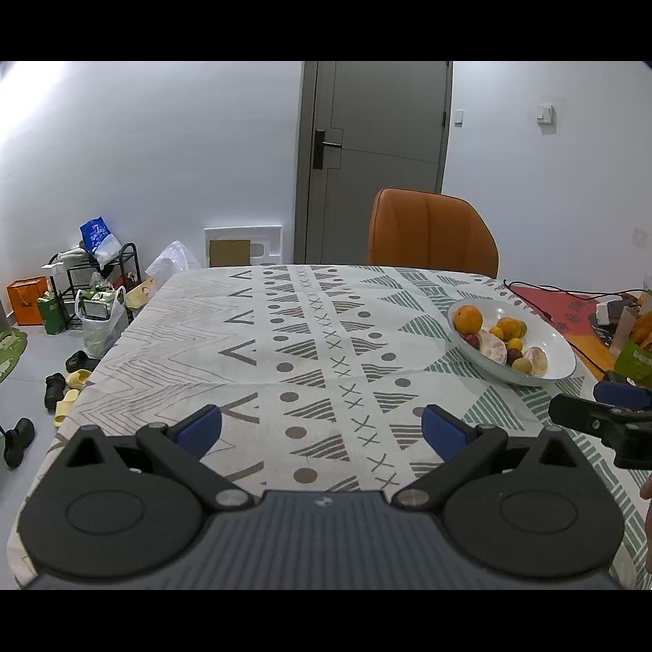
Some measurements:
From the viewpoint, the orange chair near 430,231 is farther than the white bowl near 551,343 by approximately 53 cm.
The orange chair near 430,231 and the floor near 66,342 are 213 cm apart.
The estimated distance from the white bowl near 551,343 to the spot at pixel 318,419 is 37 cm.
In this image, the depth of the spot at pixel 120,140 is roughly 127 cm.
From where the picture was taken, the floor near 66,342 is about 148 cm away.
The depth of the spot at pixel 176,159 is 142 cm.
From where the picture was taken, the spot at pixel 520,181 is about 105 cm away.
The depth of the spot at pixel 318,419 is 28 cm.
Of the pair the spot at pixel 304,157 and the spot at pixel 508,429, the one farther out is the spot at pixel 304,157.
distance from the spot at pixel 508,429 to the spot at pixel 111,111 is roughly 218 cm
